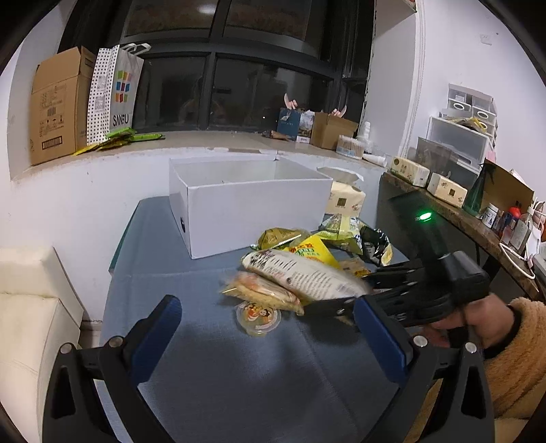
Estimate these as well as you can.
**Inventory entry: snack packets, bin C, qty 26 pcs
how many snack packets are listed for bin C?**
The entry lists 26 pcs of snack packets in bin C.

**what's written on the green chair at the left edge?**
The chair is white or cream, not green, with no visible writing

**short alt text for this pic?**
Robot gripper over a table of packaged items

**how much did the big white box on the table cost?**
Can't tell the price from a photo

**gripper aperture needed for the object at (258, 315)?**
I'd put it at 46 mm.

